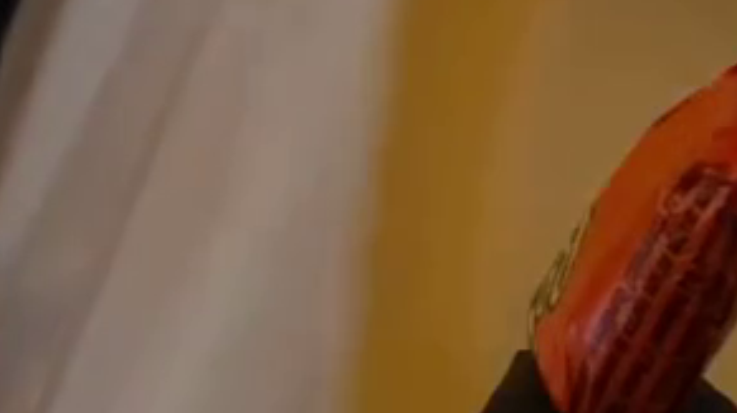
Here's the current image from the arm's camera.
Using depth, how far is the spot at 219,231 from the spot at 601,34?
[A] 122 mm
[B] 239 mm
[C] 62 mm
[A]
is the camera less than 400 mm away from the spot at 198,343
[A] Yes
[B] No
[A]
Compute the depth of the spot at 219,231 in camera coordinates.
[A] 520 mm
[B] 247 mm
[B]
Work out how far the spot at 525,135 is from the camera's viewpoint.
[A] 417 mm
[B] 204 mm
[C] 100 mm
[B]
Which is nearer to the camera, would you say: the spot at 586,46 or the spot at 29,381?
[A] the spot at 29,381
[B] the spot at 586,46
[B]
